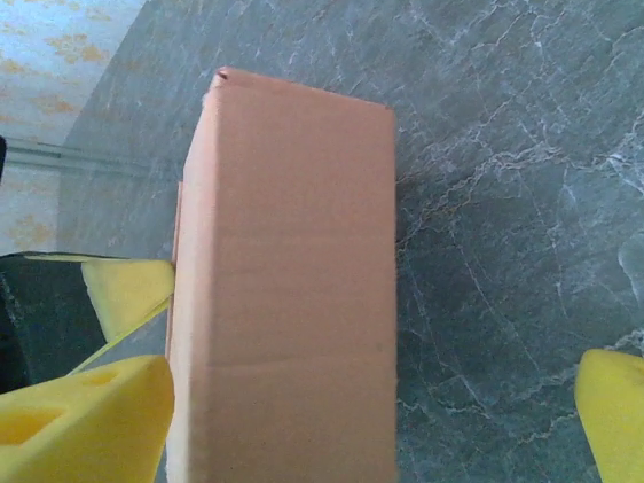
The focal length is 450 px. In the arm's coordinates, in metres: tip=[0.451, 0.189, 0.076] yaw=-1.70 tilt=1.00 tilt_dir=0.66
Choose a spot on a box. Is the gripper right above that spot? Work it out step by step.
Box: pixel (283, 327)
Going straight down, the gripper lands at: (373, 372)
Error right in the image ≈ -0.002 m
Error up in the image ≈ 0.010 m
Image right, in the arm's axes = (cos(yaw), sin(yaw)) = (cos(-1.70), sin(-1.70)) = (-0.129, -0.992)
Image up, in the arm's axes = (-sin(yaw), cos(yaw)) = (0.992, -0.129)
Move = error right · image right + error up · image up = -0.002 · (-0.129, -0.992) + 0.010 · (0.992, -0.129) = (0.010, 0.001) m
Goal = tip + move = (0.451, 0.189) + (0.010, 0.001) = (0.461, 0.190) m
Distance to move = √(0.010² + 0.001²) = 0.010 m
Lined up (within 0.02 m)? 0.010 < 0.02, so yes
